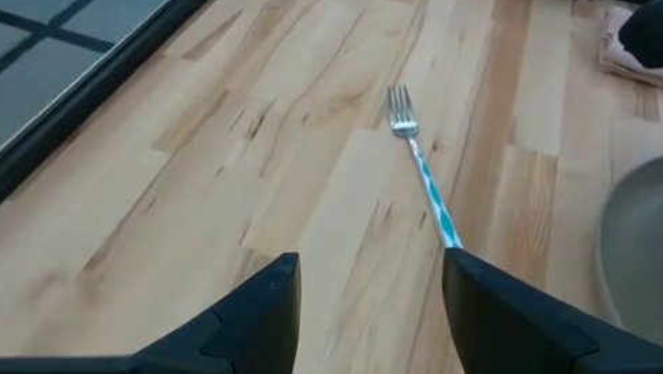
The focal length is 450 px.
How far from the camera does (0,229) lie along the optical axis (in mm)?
326

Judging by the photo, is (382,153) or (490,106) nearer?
(382,153)

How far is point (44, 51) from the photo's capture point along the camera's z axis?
1.790 meters

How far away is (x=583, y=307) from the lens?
0.302 metres

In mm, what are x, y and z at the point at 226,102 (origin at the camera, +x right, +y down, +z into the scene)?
(-98, -78, 417)

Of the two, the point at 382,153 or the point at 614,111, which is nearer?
the point at 382,153

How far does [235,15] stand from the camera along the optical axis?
504 millimetres

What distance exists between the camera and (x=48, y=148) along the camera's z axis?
37.0 centimetres

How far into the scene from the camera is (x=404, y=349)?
28.1cm

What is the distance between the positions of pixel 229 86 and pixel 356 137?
0.137 metres

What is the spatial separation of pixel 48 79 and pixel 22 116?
20.5 centimetres

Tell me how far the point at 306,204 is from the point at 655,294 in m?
0.250

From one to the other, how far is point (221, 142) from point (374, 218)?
0.489 feet

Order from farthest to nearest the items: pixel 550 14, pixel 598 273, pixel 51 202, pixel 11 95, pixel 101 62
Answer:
pixel 11 95 → pixel 550 14 → pixel 101 62 → pixel 51 202 → pixel 598 273

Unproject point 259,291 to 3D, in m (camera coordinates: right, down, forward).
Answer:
(-0.013, 0.019, 0.081)

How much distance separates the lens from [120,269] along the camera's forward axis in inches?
12.17

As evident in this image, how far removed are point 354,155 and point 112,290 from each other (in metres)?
0.211

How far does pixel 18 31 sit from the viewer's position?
6.166ft

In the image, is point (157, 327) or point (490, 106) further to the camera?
point (490, 106)

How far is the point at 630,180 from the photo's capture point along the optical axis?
0.330m

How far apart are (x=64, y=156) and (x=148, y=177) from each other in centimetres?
7.8

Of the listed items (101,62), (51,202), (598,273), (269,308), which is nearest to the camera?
(269,308)

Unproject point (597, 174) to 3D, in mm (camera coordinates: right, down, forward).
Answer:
(224, -10, 375)
